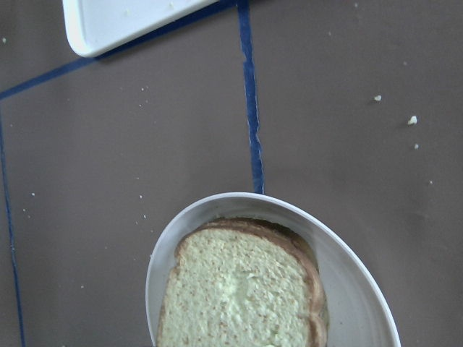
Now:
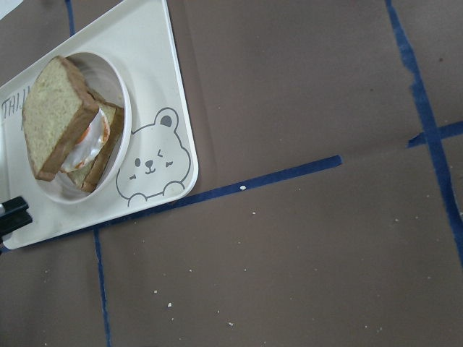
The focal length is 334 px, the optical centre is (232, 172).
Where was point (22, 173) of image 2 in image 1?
out of view
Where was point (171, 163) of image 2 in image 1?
out of view
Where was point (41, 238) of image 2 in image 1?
[138, 33]
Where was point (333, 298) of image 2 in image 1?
out of view
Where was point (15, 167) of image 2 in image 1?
out of view
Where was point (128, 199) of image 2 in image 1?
out of view
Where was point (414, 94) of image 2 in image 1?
out of view
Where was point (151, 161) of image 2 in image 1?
out of view
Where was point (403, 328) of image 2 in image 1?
out of view
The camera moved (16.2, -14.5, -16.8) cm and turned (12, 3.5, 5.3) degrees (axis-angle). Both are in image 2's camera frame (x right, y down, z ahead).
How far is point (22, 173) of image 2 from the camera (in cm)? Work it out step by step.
Same point in image 1: out of view, so can't triangulate
Estimated depth ≈ 52.8 cm
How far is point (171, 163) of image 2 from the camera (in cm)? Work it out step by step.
Same point in image 1: out of view, so can't triangulate
Estimated depth ≈ 38.7 cm
